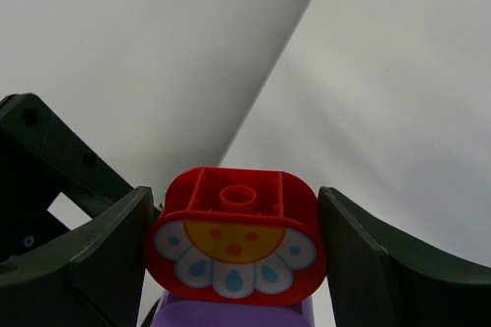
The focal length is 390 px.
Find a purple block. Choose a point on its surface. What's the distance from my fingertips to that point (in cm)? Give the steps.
Where the fingertips would meet: pixel (236, 193), depth ≈ 14.9 cm
Purple block: pixel (234, 321), depth ≈ 14.3 cm
Forward = object depth - fingertip depth = 14.3 - 14.9 = -0.6 cm
Right of the fingertips ≈ 0.0 cm
Down from the fingertips ≈ 4.7 cm
Distance = √(forward² + right² + down²) = √((-0.6)² + 0.0² + 4.7²) = 4.7 cm
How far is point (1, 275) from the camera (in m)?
0.066
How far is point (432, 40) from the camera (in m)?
0.336
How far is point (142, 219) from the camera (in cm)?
12.3
